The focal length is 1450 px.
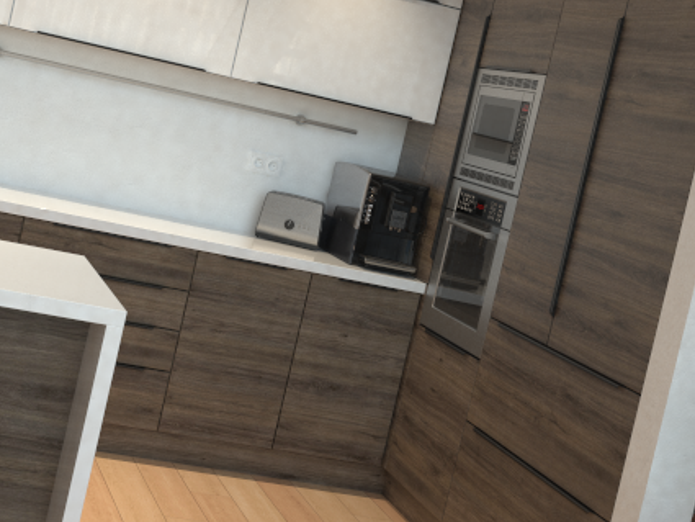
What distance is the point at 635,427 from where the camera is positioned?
4041 millimetres

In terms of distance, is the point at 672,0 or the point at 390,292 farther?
the point at 390,292

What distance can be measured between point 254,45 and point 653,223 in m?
2.00

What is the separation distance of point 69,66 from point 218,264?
39.9 inches

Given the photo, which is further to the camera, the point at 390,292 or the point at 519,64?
the point at 390,292

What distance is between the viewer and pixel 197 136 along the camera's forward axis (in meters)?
5.85

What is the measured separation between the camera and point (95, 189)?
5.76m

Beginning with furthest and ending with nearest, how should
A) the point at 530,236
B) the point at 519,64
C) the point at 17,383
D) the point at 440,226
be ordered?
the point at 440,226 > the point at 519,64 > the point at 530,236 > the point at 17,383

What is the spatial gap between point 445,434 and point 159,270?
3.89 feet

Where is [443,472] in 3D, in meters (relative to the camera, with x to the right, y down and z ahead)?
(0.34, 0.73, 5.16)

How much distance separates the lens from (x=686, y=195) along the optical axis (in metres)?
4.00

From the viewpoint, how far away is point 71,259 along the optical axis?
406 cm

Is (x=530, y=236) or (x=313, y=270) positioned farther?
(x=313, y=270)

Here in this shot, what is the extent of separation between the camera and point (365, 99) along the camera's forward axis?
5706 millimetres

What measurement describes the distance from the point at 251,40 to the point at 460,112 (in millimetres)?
855

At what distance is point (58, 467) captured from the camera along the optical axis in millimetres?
3676

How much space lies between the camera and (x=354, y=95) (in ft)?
18.7

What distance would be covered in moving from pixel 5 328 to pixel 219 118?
2429 mm

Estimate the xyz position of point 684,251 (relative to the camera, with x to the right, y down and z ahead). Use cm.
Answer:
(91, -3, 396)

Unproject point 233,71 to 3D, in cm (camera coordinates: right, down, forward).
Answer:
(-44, -73, 553)

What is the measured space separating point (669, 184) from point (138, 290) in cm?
208

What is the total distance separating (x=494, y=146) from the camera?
6234 mm

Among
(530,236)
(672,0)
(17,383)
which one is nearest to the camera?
(17,383)
